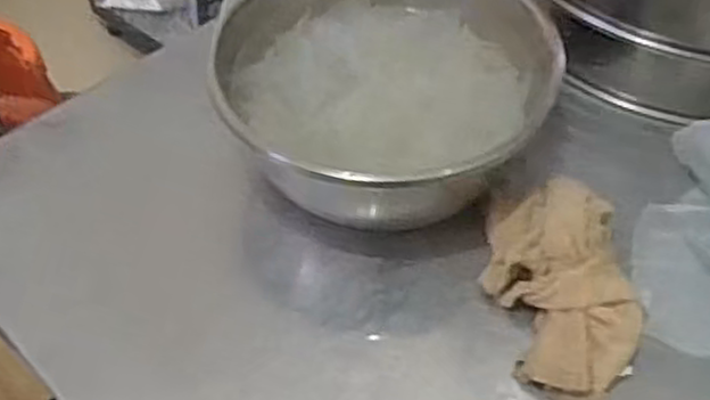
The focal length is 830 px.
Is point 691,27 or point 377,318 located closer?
point 377,318

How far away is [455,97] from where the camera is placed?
0.846 metres

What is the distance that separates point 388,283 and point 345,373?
0.104 meters

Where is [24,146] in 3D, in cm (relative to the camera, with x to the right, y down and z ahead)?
(-34.8, -5.6, 89.2)

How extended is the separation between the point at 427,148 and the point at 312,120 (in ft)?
0.374

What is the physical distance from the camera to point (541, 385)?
68.2 cm

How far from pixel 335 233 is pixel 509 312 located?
189mm

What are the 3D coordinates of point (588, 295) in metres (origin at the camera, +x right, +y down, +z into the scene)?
(0.204, 0.083, 0.710)

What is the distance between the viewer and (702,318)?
76.2 cm

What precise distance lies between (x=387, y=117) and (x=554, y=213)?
0.192m

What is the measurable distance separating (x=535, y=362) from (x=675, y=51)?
41.7cm

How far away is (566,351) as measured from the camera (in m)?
0.688

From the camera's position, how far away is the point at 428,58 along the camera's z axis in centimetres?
88.0

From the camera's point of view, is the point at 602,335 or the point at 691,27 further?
the point at 691,27

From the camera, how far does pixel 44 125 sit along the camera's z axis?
2.954 feet

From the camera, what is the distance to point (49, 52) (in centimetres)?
206.1

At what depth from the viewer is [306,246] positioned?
32.19 inches

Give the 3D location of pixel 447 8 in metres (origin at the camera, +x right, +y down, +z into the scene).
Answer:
(0.102, -0.208, 0.914)

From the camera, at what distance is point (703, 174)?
83.8 centimetres

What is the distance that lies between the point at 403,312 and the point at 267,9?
13.70 inches
